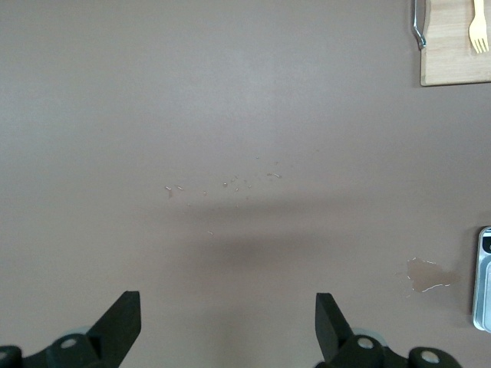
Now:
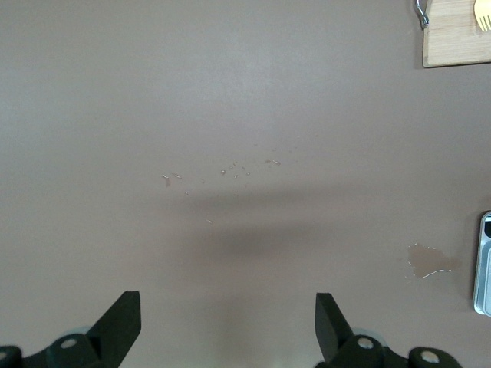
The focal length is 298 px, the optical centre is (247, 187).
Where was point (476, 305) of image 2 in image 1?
[476, 321]
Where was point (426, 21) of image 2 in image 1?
[423, 43]
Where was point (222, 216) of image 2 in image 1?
[223, 228]
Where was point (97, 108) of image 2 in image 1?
[103, 120]
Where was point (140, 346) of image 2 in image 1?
[138, 357]
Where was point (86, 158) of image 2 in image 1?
[90, 168]
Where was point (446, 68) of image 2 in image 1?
[443, 87]
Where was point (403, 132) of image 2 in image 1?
[401, 148]
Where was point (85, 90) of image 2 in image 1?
[92, 102]
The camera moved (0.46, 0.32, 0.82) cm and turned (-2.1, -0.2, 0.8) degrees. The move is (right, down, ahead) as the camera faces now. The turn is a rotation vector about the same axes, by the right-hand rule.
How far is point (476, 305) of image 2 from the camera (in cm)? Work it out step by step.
Same point in image 1: (476, 321)
Lens distortion: small
With the camera's turn undone = (476, 321) rotated by (2.1, 0.2, -0.8) degrees = (476, 305)
Parallax in x = 476 - 476 = 0 px, too small to triangulate
Estimated depth ~ 55.1 cm
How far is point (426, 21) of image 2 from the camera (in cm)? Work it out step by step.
Same point in image 1: (423, 43)
Lens distortion: small
With the camera's turn undone = (423, 43) rotated by (2.1, 0.2, -0.8) degrees = (426, 26)
Parallax in y = 26 - 21 = 5 px, too small to triangulate
Estimated depth ~ 47.2 cm
